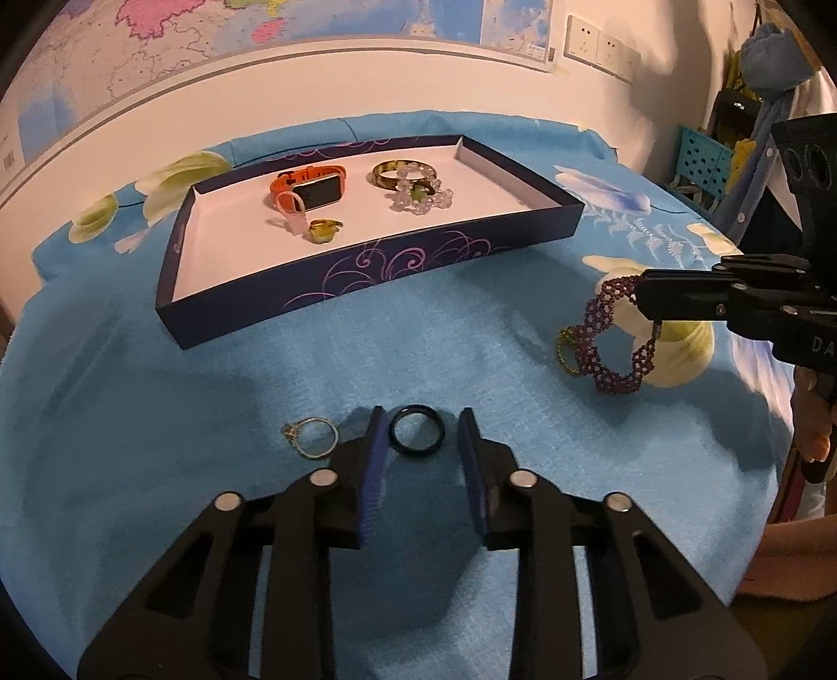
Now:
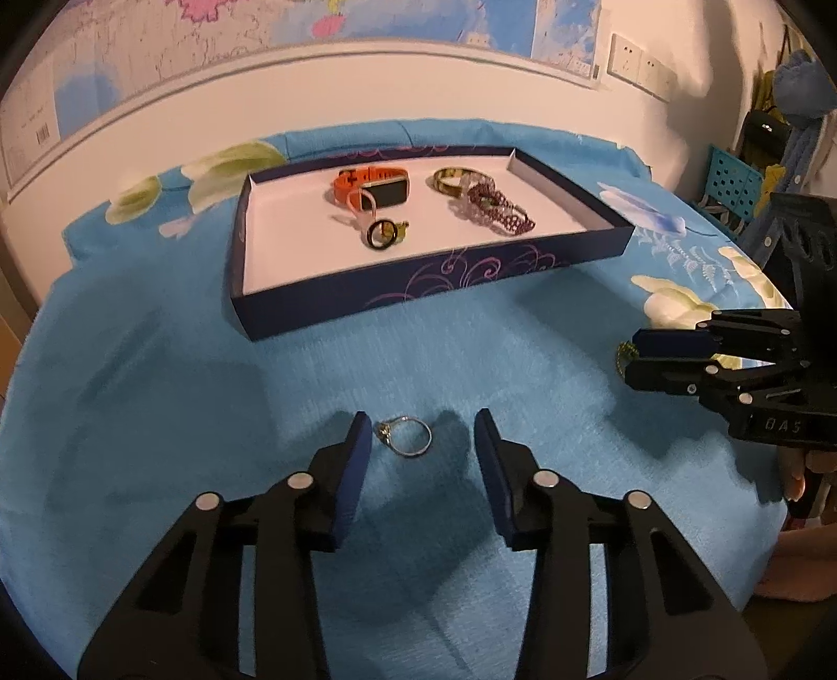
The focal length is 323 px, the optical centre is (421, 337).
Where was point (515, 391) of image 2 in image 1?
[433, 387]
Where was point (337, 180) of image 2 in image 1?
[274, 183]
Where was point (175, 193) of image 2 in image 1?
[131, 209]
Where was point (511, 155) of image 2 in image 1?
[459, 143]
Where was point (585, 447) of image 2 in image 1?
[514, 446]
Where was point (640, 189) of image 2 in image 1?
[601, 170]
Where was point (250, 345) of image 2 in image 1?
[181, 353]
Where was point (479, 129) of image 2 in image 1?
[427, 121]
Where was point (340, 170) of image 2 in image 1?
[279, 173]
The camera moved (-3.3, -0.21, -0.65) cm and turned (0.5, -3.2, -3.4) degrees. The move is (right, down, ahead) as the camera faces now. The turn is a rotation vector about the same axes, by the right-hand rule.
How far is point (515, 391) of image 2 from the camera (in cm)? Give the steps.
Same point in image 1: (433, 387)
Lens distortion: small
Corrected for the turn = (433, 387) rotated by (-0.5, 3.2, 3.4) degrees = (448, 391)
Disparity in x = 448 - 515 = -67 px
Pixels from centre = 448 - 421 = 27 px
Depth = (focal length · move right - pixels from centre · move ahead) / disparity = (323 · (-3.3) - 27 · (-0.65)) / (-67) = (-1065.9 - (-17.55)) / (-67) = -1048.35 / (-67) = 15.6 cm
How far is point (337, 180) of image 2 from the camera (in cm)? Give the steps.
Same point in image 1: (274, 183)
Lens distortion: too large to triangulate
Depth by eye ≈ 25.1 cm
